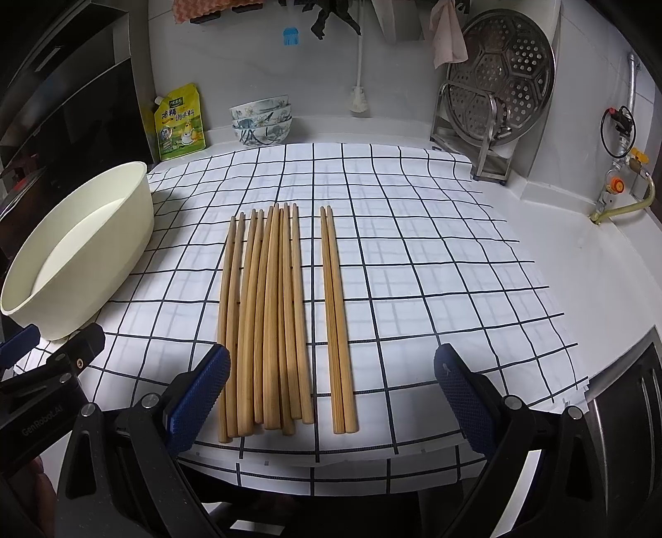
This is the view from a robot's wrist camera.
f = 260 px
From where the picture was taken, point (422, 147) is about forty-eight centimetres away.
Measured from the camera, point (147, 318) is nineteen centimetres away.
For point (229, 334) versus point (419, 266), closer to the camera is point (229, 334).
